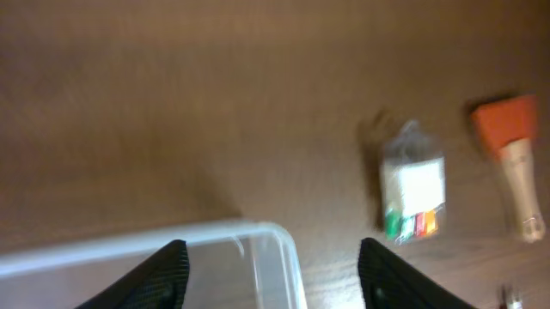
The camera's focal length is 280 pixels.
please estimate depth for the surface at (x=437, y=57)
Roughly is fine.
~0.36 metres.
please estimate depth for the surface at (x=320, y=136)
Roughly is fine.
~0.31 metres.
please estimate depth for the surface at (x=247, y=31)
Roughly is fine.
~0.30 metres.
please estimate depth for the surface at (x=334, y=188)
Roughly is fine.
~0.31 metres.
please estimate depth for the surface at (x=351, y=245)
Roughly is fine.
~0.31 metres.
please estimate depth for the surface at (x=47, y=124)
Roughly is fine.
~0.24 metres.
